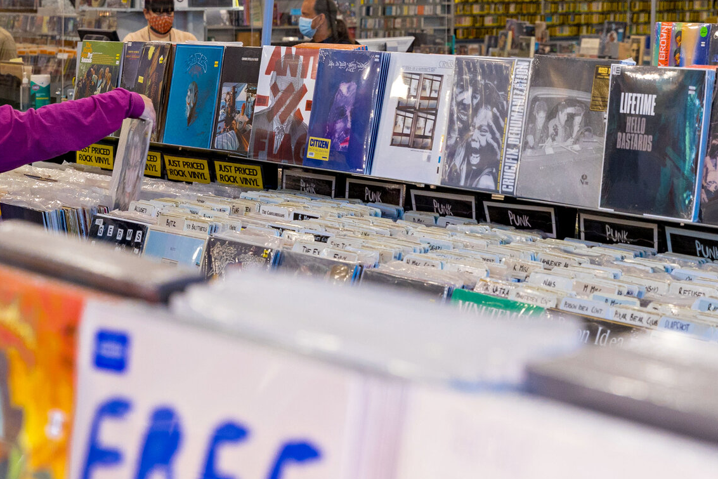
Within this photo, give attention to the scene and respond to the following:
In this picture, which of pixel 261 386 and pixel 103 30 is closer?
pixel 261 386

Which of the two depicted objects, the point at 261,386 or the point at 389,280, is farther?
the point at 389,280

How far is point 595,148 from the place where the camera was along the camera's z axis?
3592mm

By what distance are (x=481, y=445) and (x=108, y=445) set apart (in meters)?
0.38

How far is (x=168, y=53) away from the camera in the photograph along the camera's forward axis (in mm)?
4906

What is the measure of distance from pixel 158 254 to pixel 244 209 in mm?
502

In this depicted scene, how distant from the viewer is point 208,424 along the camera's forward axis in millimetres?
1062

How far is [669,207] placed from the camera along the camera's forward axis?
3.44 m

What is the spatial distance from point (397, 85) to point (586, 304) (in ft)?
5.21

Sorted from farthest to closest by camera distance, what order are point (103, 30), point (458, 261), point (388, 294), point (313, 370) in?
point (103, 30)
point (458, 261)
point (388, 294)
point (313, 370)

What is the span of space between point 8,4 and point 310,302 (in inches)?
478

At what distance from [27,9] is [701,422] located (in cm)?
1229

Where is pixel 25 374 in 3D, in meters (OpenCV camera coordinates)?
(-0.28, 0.11, 1.26)

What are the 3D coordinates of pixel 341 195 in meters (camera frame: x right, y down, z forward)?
(-0.05, -0.13, 4.33)

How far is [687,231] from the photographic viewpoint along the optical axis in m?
3.51

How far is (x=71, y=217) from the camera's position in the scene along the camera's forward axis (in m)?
3.80

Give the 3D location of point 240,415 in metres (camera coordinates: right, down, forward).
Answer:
(-0.08, 0.12, 1.04)

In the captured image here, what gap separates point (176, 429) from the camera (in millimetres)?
1094

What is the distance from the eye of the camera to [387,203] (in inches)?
166

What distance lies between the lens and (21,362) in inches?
49.7

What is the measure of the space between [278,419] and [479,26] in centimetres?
1396

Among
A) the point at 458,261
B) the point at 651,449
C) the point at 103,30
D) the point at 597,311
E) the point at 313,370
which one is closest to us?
the point at 651,449

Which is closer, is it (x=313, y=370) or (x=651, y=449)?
(x=651, y=449)
